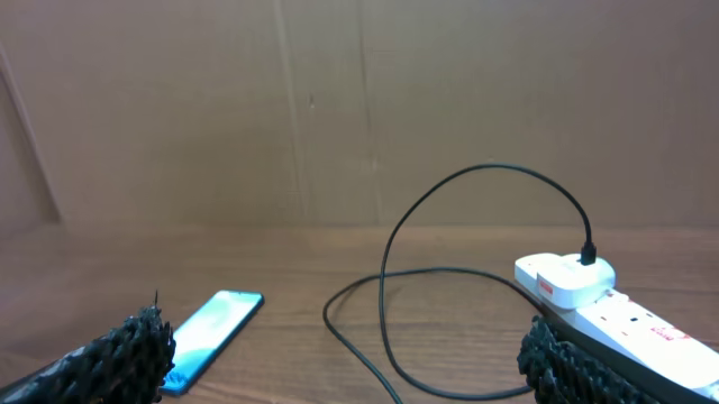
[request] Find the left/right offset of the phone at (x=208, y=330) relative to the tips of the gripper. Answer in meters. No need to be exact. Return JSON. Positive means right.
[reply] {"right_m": -0.18}
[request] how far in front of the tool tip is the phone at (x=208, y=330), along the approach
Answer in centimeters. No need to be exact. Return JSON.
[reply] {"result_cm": 25}
